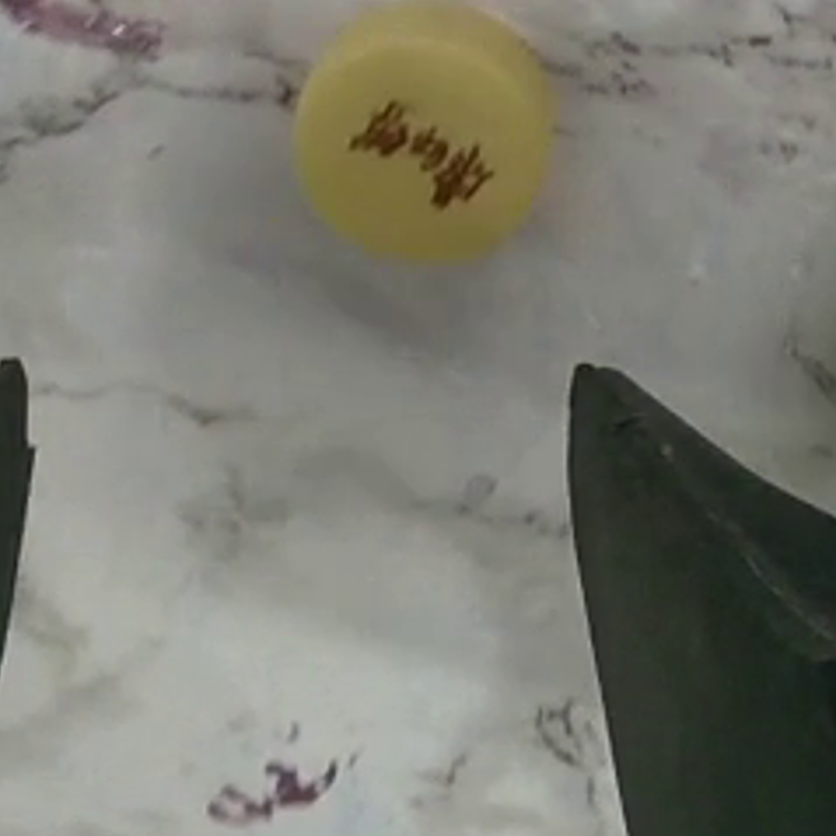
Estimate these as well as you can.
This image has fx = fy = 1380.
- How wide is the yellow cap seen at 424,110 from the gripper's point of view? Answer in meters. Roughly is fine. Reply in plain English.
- The true width of the yellow cap seen at 424,110 is 0.03 m.
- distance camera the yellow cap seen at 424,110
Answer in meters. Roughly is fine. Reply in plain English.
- Along the camera's viewing axis, the yellow cap seen at 424,110 is 0.16 m out.
